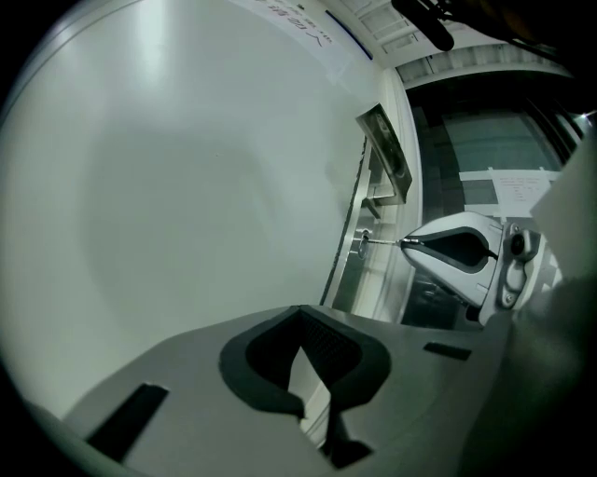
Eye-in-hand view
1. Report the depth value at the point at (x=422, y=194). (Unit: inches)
10.7
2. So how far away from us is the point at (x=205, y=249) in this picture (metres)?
0.083
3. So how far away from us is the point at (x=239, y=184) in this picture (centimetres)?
9.3
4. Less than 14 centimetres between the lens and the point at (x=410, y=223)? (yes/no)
no
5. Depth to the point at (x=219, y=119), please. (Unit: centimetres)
7.7
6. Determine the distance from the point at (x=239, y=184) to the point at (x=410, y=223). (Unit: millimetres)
300
